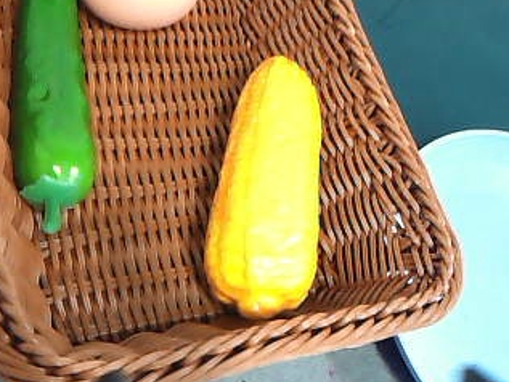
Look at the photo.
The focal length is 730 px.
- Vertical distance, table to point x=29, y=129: 4.3 cm
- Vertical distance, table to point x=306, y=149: 5.4 cm
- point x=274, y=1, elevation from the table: 3.3 cm
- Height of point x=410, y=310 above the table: 6.3 cm
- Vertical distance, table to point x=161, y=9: 3.9 cm
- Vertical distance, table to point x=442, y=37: 0.0 cm
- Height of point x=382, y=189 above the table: 5.4 cm
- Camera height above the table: 30.4 cm
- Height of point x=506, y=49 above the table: 0.0 cm
